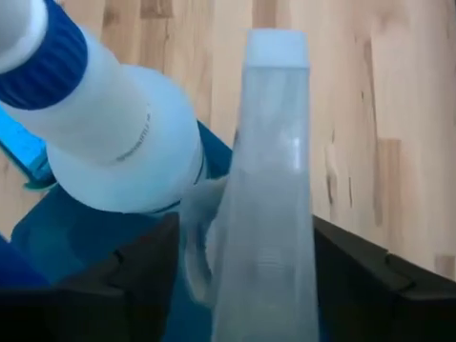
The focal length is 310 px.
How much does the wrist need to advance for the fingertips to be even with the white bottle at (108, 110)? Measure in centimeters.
2.2
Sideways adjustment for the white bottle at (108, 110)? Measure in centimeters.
left: 4.9
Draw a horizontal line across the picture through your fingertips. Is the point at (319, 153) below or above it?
above
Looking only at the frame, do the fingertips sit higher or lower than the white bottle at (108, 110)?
lower
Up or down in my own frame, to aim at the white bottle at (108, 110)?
up
